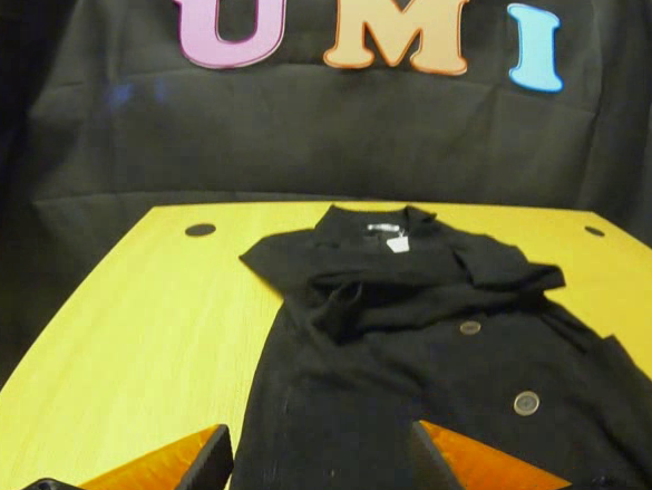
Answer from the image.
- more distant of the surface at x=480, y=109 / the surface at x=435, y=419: the surface at x=480, y=109
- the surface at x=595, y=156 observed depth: 71cm
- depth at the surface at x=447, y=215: 64cm
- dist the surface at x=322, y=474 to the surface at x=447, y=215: 56cm
